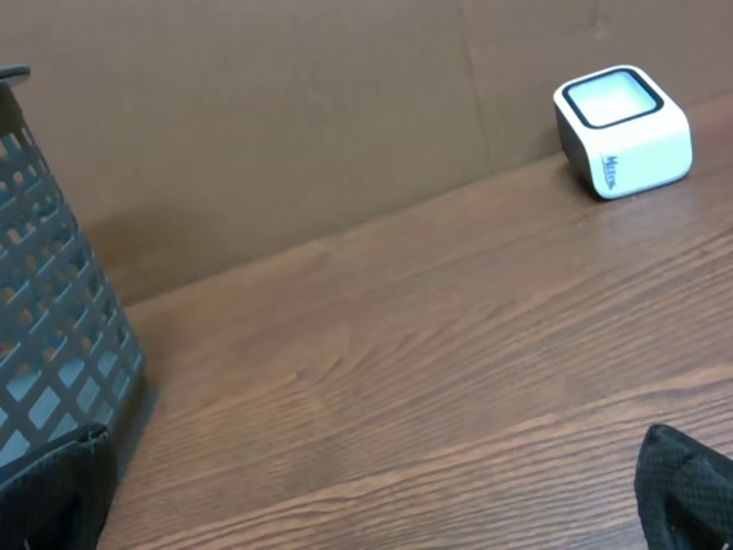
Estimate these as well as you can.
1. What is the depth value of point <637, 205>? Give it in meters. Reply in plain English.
Point <637, 205> sits about 0.445 m away.
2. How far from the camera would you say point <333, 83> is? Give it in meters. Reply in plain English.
Somewhere near 0.559 m.
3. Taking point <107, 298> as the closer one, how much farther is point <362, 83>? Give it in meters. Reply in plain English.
Looks like 0.151 m.
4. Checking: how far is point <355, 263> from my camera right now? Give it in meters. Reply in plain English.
It's 0.539 m away.
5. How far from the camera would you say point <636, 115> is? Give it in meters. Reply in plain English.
Approximately 0.450 m.
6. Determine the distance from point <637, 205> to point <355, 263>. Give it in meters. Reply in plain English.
That's roughly 0.279 m.
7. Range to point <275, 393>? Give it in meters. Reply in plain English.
Its depth is about 0.397 m.
